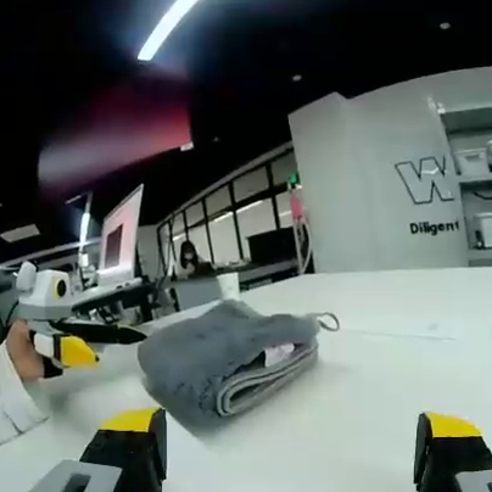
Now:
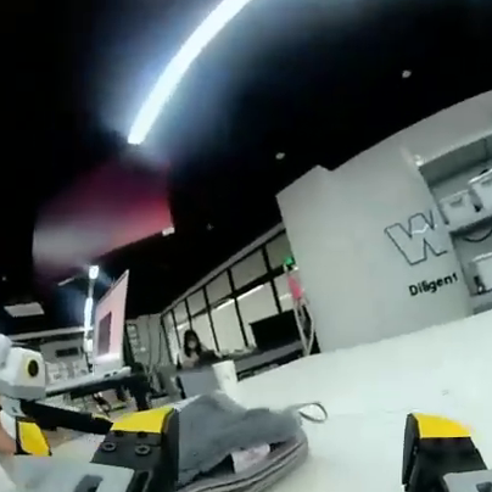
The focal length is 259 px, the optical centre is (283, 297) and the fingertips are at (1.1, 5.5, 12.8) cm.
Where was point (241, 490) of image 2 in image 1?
[269, 383]
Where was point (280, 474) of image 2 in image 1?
[298, 372]
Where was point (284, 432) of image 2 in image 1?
[305, 336]
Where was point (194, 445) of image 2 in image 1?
[232, 342]
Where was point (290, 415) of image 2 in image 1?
[311, 321]
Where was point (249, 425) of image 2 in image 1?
[276, 327]
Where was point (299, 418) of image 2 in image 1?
[318, 325]
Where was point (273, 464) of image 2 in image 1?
[294, 362]
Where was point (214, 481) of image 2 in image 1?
[251, 374]
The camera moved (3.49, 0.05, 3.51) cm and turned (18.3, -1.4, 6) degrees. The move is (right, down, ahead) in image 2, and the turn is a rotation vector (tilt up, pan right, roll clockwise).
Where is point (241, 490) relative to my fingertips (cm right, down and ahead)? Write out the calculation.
Match in image 1: (269, 383)
Lens distortion: too large to triangulate
Depth by eye ≈ 15.1 cm
Right of the camera ≈ -3.1 cm
Down from the camera ≈ 14.2 cm
Offset = (right, down, depth) − fingertips = (-3.1, 14.2, 15.1) − (1.1, 5.5, 12.8) = (-4.2, 8.7, 2.3) cm
Between the fingers? no
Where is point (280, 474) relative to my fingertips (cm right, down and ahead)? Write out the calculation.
Match in image 1: (298, 372)
Lens distortion: significant, but it mostly cancels in the depth
With the camera's turn undone = (298, 372) rotated by (-18.3, 1.4, -6) degrees = (321, 472)
Disparity in x = 321 − 280 = 41 px
Pixels from centre = 321 − 283 = 38 px
Depth = (focal length × move right − pixels from centre × move ahead) ÷ disparity = (259 × 3.49 − 38 × 3.51) ÷ 41 = (903.91 − 133.38) ÷ 41 = 770.53 ÷ 41 = 18.8 cm
Right of the camera ≈ -0.3 cm
Down from the camera ≈ 15.4 cm
Offset = (right, down, depth) − fingertips = (-0.3, 15.4, 18.8) − (1.1, 5.5, 12.8) = (-1.4, 9.9, 6.0) cm
Between the fingers? no
